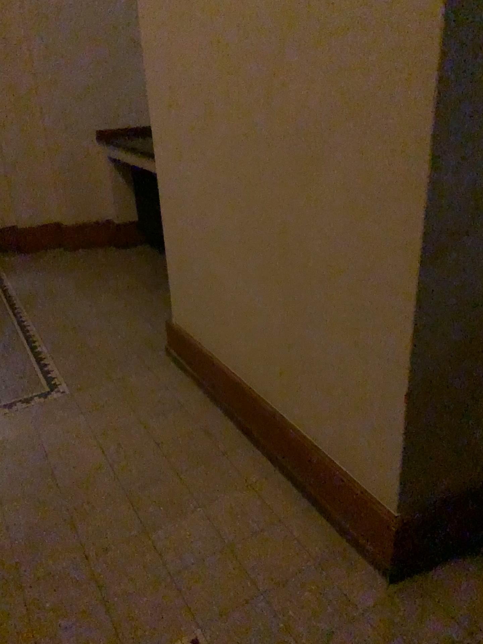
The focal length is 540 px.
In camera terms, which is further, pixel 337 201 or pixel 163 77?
pixel 163 77

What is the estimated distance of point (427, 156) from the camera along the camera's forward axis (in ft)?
3.69

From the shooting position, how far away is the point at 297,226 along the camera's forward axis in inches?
63.1

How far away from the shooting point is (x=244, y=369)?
2166 mm

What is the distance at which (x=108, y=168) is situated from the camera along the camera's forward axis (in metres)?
4.52

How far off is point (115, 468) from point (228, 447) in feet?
1.47

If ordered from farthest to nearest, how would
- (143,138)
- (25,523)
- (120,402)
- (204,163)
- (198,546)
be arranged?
(143,138) → (120,402) → (204,163) → (25,523) → (198,546)

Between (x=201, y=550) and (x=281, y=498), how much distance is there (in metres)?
0.34

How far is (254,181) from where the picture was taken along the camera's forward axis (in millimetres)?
1758

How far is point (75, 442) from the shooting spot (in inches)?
87.9

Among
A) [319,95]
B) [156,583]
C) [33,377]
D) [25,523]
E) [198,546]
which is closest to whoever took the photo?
[319,95]

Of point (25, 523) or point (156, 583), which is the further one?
point (25, 523)

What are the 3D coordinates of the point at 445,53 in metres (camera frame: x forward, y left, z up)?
(1.05, -0.40, 0.51)

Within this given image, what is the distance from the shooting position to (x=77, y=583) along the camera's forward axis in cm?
161

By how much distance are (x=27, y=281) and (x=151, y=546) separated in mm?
2861

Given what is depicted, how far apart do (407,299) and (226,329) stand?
106 cm

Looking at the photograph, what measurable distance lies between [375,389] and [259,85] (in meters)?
0.95

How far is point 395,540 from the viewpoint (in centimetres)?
155

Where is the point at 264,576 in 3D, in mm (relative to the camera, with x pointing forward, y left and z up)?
(1607, -71, -783)

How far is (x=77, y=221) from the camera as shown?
185 inches

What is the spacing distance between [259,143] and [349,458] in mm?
1020

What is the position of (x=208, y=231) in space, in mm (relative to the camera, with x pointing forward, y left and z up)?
(2170, 128, 338)

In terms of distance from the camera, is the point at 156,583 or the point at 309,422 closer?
the point at 156,583
